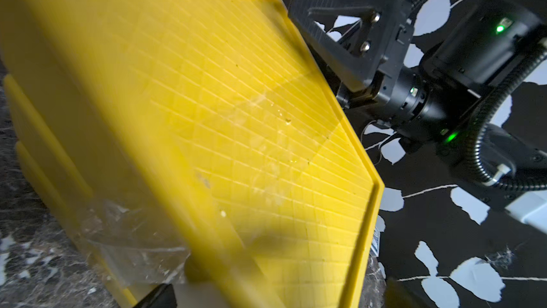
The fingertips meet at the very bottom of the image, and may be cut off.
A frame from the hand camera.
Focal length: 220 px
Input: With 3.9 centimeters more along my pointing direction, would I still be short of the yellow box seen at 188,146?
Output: nope
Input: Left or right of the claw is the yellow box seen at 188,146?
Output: left
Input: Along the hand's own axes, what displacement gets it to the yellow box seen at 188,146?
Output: 3.7 centimeters left, then 5.5 centimeters up, then 2.2 centimeters forward
